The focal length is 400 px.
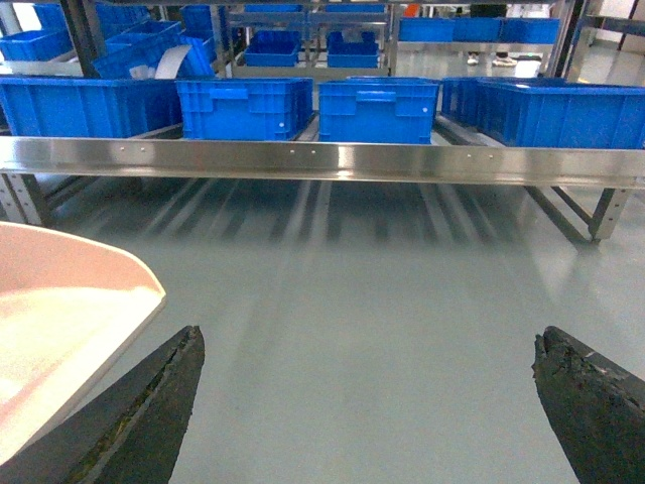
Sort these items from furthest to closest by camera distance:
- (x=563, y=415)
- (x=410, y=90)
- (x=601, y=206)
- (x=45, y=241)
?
(x=601, y=206) > (x=410, y=90) > (x=45, y=241) > (x=563, y=415)

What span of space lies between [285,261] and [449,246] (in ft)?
1.704

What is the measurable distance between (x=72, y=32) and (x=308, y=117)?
0.890 meters

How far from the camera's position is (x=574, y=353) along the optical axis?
94 mm

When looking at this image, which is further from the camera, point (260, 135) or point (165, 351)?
point (260, 135)

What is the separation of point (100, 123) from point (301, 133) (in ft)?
1.889

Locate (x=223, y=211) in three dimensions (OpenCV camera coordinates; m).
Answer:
(-0.404, -0.150, 1.527)

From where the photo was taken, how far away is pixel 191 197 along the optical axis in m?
1.646

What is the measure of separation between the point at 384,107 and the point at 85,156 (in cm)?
83.5

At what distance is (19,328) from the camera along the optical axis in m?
0.245

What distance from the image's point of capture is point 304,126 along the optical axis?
1415 mm

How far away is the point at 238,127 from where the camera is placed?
1151 millimetres

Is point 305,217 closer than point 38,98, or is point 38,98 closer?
point 38,98

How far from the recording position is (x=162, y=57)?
143.7 centimetres

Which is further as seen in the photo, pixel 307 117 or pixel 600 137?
pixel 307 117

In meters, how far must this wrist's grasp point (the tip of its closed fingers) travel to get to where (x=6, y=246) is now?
0.268

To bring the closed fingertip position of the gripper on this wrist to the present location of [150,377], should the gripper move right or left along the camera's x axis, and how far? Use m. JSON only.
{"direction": "left", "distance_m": 0.044}

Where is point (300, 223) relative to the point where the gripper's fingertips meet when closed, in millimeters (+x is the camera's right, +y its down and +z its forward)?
(-110, -119, 1314)

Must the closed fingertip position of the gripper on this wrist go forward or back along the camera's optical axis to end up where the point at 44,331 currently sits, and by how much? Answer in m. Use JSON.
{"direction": "forward", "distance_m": 0.145}

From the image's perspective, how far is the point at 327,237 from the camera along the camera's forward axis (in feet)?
4.354

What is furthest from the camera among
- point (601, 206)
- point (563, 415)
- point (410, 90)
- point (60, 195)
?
point (60, 195)

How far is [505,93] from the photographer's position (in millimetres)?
1181

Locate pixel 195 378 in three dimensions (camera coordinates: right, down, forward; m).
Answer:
(-0.033, 0.031, 0.097)

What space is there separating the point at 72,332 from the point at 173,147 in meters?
0.936

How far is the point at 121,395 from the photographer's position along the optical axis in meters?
0.075

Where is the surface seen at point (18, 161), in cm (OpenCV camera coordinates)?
(-88.8, -25.4, 113.9)

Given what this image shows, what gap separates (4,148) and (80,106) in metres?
0.269
